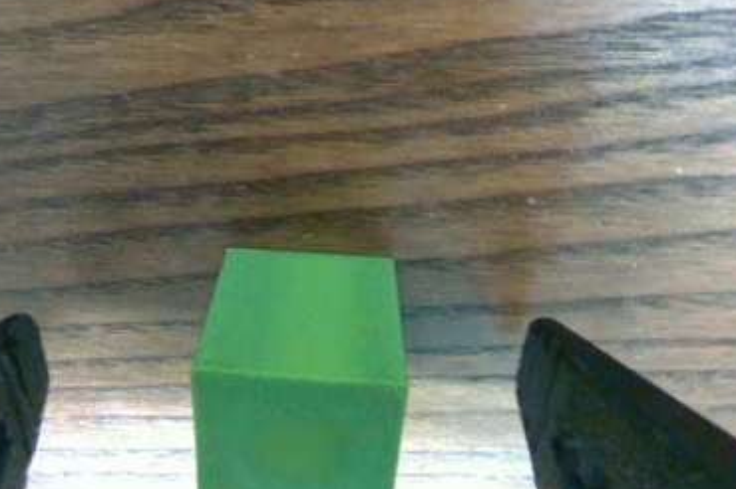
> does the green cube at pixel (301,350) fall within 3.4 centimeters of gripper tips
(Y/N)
Y.
